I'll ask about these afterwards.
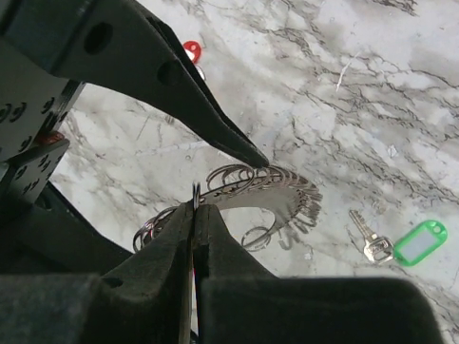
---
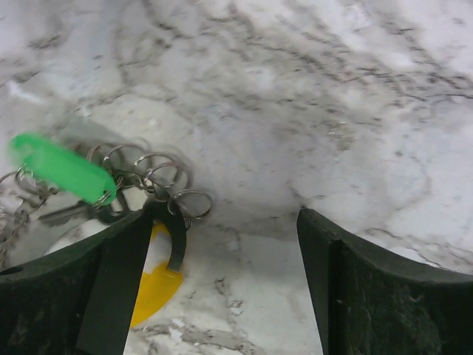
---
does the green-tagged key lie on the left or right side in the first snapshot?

right

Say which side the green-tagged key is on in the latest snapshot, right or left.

left

